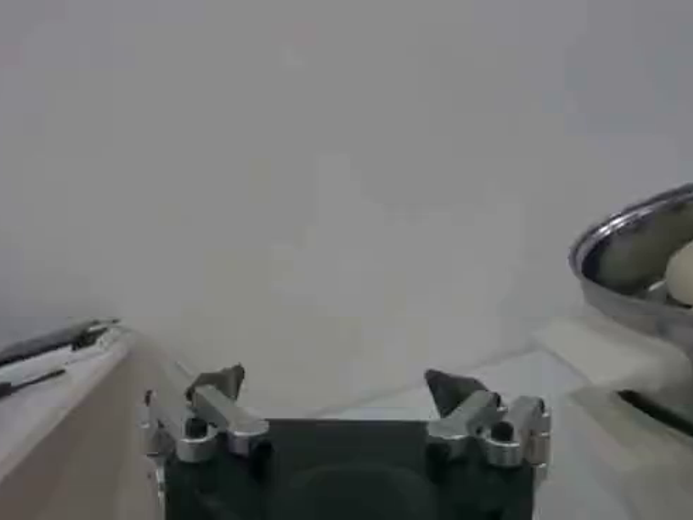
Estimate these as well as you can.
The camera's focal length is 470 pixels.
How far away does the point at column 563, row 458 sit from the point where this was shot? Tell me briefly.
Looks like 18.3 in.
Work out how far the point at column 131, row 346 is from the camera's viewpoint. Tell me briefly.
It's roughly 25.8 in from the lens.
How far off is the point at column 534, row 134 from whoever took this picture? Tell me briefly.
Looks like 23.5 in.
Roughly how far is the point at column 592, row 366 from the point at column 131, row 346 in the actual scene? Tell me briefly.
They're about 23.5 in apart.
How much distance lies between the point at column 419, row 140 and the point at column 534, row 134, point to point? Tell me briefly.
Approximately 5.6 in.
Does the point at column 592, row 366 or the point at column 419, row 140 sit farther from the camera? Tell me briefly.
That would be the point at column 419, row 140.
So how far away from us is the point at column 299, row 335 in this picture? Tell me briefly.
Its depth is about 25.9 in.
